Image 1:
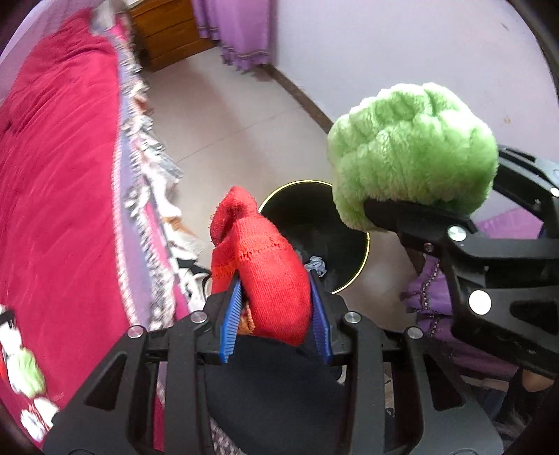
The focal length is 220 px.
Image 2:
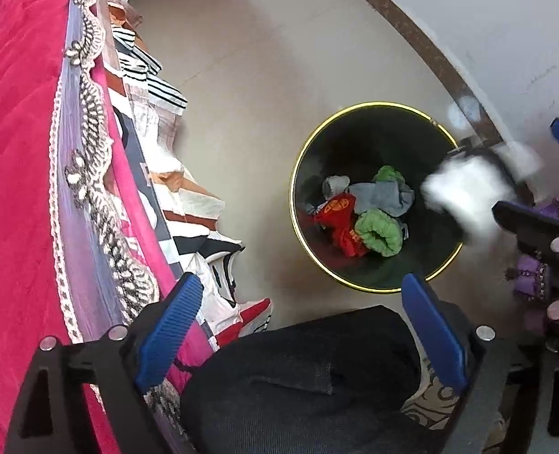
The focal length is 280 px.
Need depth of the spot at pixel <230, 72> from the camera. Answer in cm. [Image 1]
approx. 89.3cm
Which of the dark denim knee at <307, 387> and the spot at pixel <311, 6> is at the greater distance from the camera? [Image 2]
the spot at pixel <311, 6>
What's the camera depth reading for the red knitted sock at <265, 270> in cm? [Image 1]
approx. 10.0cm
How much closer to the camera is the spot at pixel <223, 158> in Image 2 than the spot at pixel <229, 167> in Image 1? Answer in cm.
12.1cm
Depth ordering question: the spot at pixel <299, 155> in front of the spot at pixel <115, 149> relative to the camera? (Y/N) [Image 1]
N
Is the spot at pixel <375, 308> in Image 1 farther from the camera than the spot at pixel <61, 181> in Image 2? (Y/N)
Y
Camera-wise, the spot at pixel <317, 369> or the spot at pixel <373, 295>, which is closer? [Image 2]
the spot at pixel <317, 369>
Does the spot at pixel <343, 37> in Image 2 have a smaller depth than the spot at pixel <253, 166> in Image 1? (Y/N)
Y
